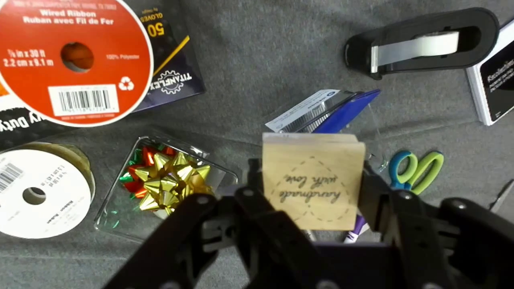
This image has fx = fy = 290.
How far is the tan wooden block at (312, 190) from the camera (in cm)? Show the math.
Real span ≈ 5.6 cm
Edge pixels: (312, 230), (314, 133)
Apparent span = √((314 - 312)² + (230 - 133)²) = 97 px
Depth = focal length · real span / apparent span = 290 · 5.6 / 97 = 16.7 cm
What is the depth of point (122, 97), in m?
0.22
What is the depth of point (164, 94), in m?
0.26
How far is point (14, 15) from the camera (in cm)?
18.7
